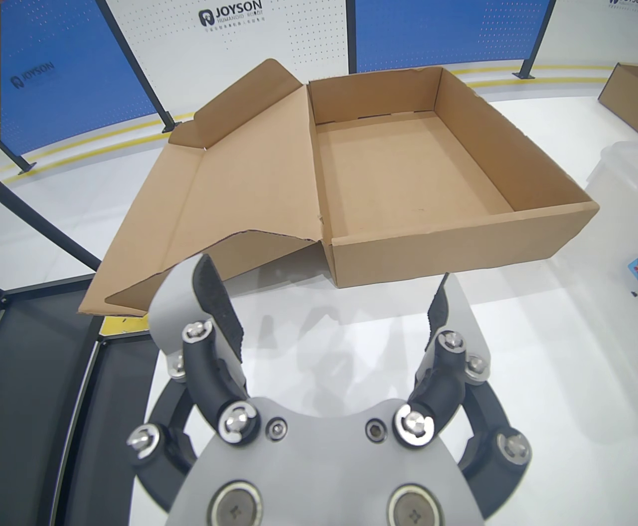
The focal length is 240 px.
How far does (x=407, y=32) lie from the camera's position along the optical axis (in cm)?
152.7

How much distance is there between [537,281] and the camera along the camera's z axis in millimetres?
210

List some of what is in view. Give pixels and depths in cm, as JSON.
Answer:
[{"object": "counter", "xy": [523, 348], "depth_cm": 18.2}, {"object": "cardboard box", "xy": [414, 164], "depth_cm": 32.1}]

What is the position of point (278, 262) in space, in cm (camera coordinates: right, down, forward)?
(-4.2, -0.2, 25.7)

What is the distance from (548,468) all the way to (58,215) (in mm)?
2174

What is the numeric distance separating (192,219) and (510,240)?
0.348 metres

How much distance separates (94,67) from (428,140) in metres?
2.256

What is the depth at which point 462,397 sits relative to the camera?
0.069 metres

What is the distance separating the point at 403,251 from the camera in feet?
0.606

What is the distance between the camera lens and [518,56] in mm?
1654

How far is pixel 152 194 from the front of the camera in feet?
1.108

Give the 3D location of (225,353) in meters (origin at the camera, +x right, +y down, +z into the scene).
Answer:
(-0.034, 0.033, 0.087)

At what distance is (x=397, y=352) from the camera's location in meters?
0.193

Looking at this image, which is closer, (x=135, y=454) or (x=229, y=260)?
(x=135, y=454)

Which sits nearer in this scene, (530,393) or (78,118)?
(530,393)

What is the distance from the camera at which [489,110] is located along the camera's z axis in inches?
10.56

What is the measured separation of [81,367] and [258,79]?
59.3cm

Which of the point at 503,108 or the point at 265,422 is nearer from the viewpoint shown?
the point at 265,422
